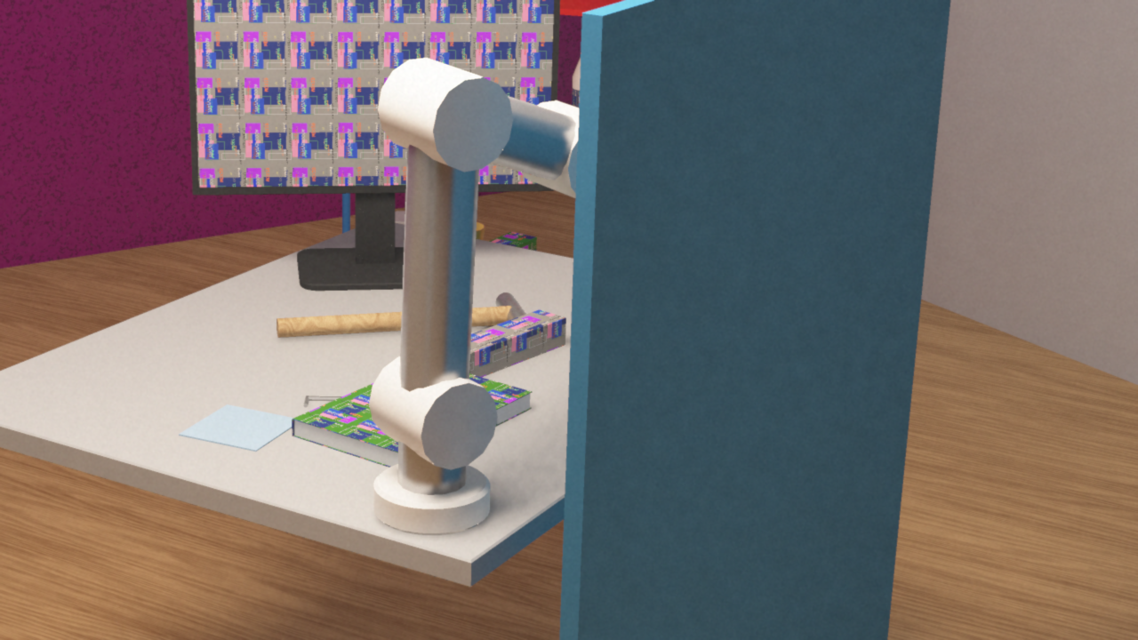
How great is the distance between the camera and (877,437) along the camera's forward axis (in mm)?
2575

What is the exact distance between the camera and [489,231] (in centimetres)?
544.1

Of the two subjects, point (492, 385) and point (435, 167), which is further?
point (492, 385)

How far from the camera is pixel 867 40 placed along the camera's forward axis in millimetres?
2255

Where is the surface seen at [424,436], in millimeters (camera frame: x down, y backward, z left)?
(116, -1930, 143)

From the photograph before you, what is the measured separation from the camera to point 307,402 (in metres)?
2.290

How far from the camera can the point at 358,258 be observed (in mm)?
2777

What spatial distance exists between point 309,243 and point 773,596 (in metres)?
3.141

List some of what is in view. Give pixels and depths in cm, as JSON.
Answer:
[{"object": "hammer", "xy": [388, 320], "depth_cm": 252.9}, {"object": "monitor", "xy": [321, 100], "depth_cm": 268.3}]

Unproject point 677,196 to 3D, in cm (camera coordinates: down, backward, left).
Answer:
(-12.0, -187.8, -10.5)

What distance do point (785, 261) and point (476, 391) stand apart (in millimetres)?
416

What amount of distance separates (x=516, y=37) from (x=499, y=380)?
559 millimetres

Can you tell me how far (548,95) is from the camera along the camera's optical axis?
8.967 ft

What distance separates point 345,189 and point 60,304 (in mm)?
2216

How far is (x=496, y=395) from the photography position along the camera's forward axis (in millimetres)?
2286

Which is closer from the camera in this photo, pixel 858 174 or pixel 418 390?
pixel 418 390

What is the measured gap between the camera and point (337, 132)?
2701mm
